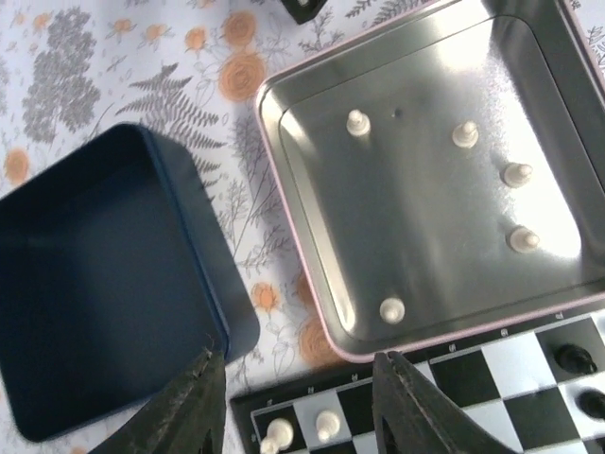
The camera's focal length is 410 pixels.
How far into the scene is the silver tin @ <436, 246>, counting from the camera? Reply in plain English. Somewhere near 10.8in.
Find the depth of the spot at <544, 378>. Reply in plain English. Roughly 9.6in from the viewpoint.
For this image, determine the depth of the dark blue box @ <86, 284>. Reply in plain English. Somewhere near 13.8in.
